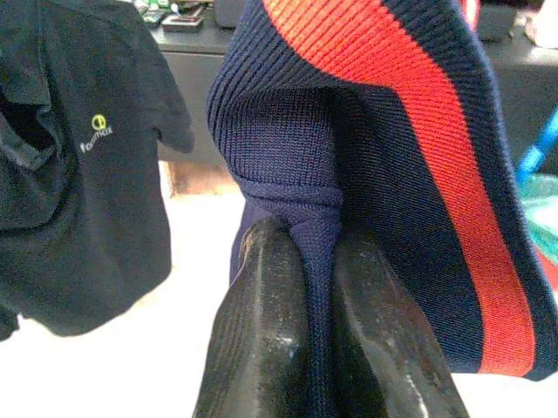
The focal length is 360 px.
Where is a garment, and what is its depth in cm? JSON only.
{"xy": [355, 112], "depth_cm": 7.8}
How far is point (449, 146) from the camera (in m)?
0.064
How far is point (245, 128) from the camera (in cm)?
7.6
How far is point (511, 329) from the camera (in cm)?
8.3
